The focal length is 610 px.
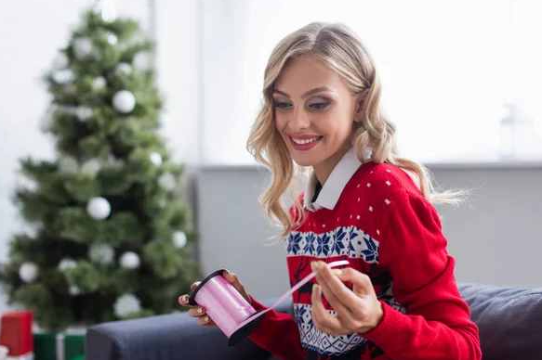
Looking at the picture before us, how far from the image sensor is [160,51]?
3.08m

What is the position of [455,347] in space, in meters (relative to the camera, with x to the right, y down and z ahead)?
(0.29, 0.26, 0.96)

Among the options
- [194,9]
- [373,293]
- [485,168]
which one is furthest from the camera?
[194,9]

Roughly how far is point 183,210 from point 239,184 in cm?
34

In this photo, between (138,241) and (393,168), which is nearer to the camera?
(393,168)

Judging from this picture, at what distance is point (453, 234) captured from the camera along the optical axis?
1952mm

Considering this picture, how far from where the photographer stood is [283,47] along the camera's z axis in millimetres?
1173

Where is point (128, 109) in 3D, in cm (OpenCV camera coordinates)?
(-56, -28, 240)

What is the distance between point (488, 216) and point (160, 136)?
1345mm

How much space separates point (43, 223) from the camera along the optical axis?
2.40 metres

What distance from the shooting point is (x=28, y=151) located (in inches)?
118

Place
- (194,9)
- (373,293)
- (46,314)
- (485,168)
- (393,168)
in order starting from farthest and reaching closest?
(194,9) > (46,314) > (485,168) > (393,168) > (373,293)

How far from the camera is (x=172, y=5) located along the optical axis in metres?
3.10

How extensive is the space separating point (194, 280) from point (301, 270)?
1.36 meters

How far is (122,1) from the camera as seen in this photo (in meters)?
3.07

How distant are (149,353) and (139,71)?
142 centimetres

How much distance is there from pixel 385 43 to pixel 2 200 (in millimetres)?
1941

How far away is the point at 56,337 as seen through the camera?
237 cm

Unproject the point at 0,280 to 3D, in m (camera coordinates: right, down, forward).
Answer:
(-1.11, 0.41, 2.50)

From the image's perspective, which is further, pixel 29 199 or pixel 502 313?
pixel 29 199

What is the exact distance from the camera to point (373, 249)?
109cm

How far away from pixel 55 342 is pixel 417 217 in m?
1.81

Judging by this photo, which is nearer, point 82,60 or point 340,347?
point 340,347
